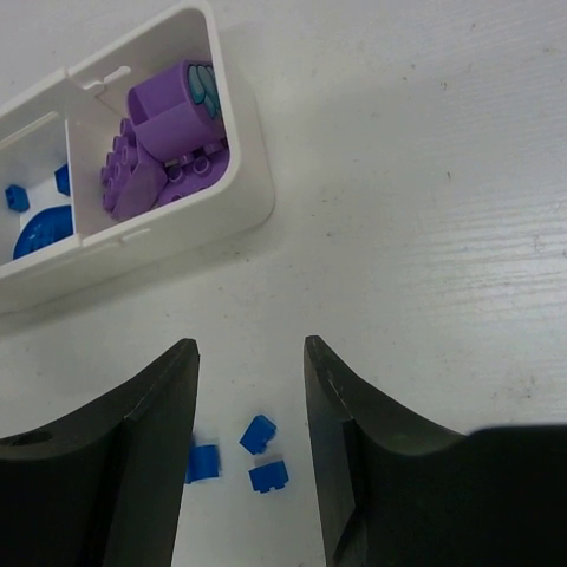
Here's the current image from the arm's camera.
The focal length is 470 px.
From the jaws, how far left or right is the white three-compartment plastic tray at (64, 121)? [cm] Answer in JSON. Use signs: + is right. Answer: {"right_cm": -10.9}
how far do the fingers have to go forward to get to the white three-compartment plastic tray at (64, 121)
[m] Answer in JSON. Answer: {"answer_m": 0.160}
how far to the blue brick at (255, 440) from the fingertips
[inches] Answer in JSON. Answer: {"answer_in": 3.5}
